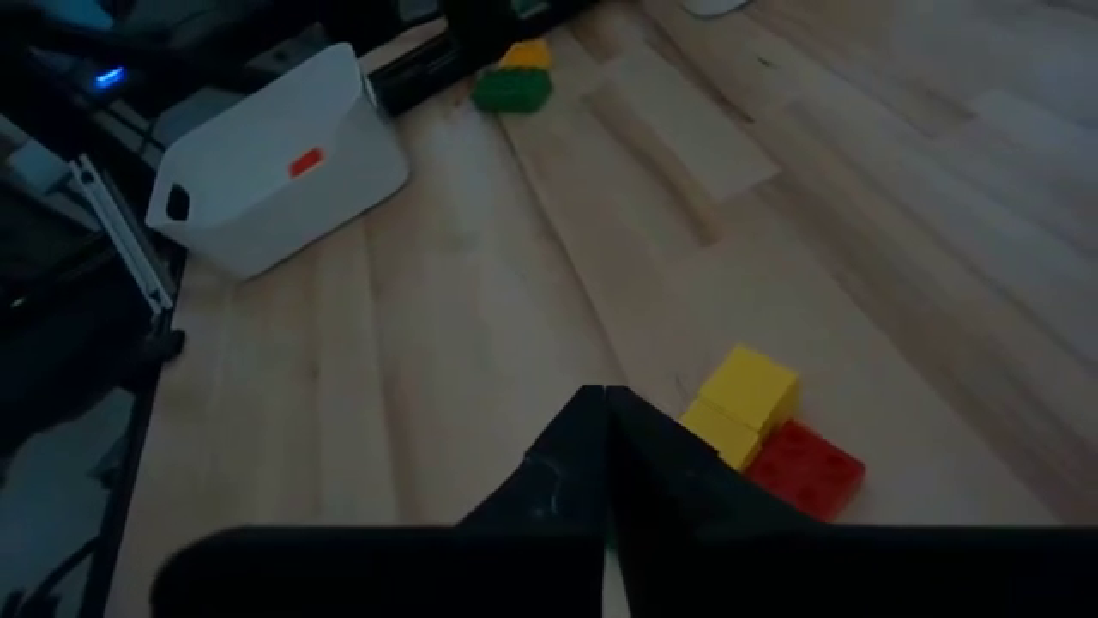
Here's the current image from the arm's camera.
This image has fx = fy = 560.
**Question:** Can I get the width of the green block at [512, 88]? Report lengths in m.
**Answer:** My estimate is 0.037 m.

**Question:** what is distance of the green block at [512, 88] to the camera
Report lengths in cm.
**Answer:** That's 45.8 cm.

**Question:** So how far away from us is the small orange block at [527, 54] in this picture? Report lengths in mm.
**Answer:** It's roughly 477 mm from the lens.

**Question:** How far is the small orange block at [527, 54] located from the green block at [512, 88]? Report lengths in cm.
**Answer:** Best guess: 4.4 cm.

